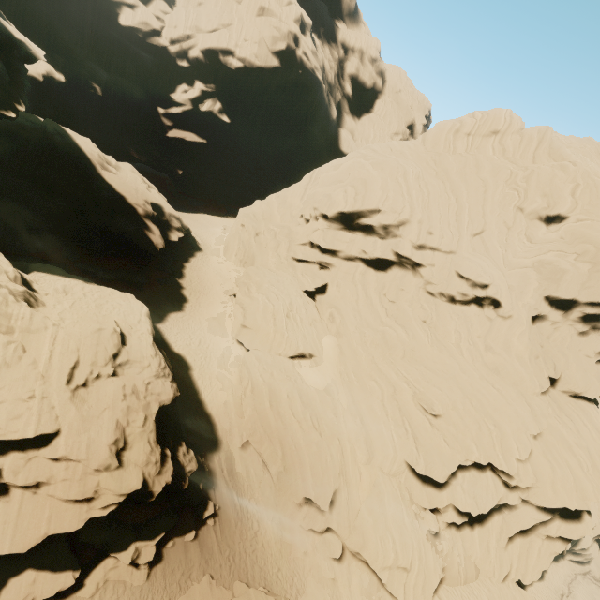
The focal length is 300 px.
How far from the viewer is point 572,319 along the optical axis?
30.2 m

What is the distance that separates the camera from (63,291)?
2020cm

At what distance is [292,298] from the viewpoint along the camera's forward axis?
109 feet

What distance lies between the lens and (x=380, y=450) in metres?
25.5

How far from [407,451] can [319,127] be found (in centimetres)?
7382

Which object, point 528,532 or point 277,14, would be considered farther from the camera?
point 277,14

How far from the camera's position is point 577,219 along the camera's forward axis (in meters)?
31.6

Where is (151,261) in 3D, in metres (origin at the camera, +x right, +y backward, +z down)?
(-17.10, -34.53, -4.48)

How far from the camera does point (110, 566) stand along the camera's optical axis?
49.2 feet

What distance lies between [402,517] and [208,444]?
54.4ft

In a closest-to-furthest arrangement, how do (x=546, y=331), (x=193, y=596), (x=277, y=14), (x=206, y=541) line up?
1. (x=193, y=596)
2. (x=206, y=541)
3. (x=546, y=331)
4. (x=277, y=14)

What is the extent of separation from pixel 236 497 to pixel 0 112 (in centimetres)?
3000

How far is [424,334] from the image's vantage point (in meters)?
32.2

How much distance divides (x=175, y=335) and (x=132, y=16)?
179 ft

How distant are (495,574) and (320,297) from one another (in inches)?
1191

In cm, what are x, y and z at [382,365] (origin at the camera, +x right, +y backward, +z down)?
(834, -3050, 662)

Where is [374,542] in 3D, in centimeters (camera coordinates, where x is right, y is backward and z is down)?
(557, -2241, 1810)

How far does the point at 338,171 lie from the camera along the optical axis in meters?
38.3

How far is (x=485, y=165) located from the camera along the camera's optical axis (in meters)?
36.0

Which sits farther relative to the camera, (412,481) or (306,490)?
(412,481)

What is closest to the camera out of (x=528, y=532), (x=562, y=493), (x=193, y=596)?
(x=193, y=596)

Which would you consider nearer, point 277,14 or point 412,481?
point 412,481

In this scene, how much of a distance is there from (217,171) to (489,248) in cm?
5510
